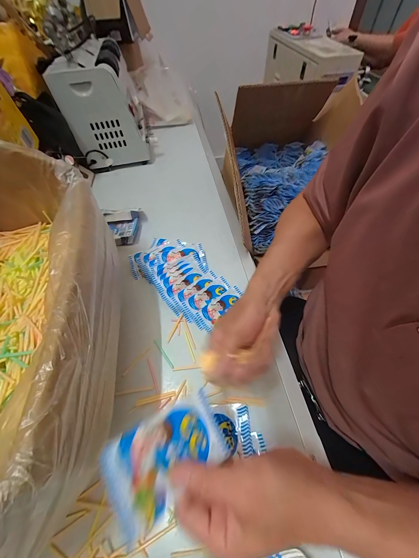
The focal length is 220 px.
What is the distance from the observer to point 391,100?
180 mm

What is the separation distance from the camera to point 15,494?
14.2cm

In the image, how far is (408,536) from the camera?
16.6 cm

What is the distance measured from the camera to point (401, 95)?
0.574 feet

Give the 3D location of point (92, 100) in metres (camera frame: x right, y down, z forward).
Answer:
(-0.329, -0.503, 0.623)

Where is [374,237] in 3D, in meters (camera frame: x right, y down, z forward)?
(0.153, -0.038, 0.206)

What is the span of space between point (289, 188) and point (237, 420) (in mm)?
544

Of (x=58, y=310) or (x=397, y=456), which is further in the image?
(x=397, y=456)

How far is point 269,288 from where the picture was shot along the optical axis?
311 millimetres

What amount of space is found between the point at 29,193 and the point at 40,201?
1.9cm

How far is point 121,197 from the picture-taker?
3.082ft

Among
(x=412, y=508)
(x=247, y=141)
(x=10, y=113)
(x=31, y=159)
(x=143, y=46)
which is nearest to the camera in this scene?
(x=412, y=508)

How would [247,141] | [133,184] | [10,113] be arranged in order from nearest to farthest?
[10,113] → [247,141] → [133,184]

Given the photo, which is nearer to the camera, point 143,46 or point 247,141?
point 247,141

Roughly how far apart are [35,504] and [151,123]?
115.9 centimetres

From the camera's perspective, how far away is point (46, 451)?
0.161 metres

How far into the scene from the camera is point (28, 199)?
0.361 m

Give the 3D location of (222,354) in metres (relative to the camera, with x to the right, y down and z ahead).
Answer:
(0.016, 0.093, 0.273)

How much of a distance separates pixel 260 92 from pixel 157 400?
69.3 centimetres

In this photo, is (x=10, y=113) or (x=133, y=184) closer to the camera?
(x=10, y=113)

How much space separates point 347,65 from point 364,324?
1012mm

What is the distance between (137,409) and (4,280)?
0.943 feet

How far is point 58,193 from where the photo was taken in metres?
0.353
